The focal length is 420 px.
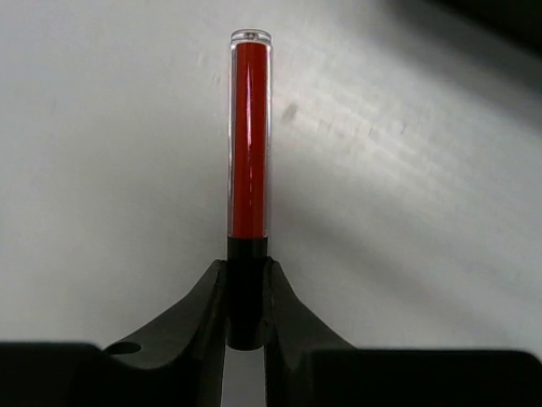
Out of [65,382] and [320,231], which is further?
[320,231]

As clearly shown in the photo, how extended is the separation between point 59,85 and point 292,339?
0.125 meters

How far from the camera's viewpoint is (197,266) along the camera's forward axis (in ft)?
0.500

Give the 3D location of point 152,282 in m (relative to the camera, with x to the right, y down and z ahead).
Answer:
(-0.044, 0.029, 0.154)

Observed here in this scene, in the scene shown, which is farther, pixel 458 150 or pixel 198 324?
pixel 458 150

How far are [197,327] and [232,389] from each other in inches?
3.25

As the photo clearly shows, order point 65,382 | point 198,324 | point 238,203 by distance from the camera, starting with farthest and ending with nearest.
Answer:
point 238,203, point 198,324, point 65,382

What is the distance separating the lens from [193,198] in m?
0.150

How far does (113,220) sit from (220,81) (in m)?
0.063

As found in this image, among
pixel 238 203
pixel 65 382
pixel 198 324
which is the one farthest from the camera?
pixel 238 203

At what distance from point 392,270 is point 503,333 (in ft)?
0.153

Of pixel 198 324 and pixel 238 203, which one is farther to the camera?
pixel 238 203

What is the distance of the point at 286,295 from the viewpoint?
4.29 inches

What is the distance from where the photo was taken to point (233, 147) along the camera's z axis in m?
0.140

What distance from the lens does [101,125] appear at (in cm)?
15.0

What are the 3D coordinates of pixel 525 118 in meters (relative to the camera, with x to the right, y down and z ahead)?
(0.086, -0.029, 0.144)

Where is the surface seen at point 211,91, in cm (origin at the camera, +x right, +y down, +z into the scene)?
(-2.0, -3.8, 14.7)

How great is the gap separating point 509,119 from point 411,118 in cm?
3.3

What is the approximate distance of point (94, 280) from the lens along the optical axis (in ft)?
0.507

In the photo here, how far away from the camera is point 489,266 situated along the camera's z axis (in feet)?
0.486

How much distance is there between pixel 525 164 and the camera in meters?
0.145

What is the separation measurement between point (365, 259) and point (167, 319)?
0.267ft

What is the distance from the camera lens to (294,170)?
0.148m
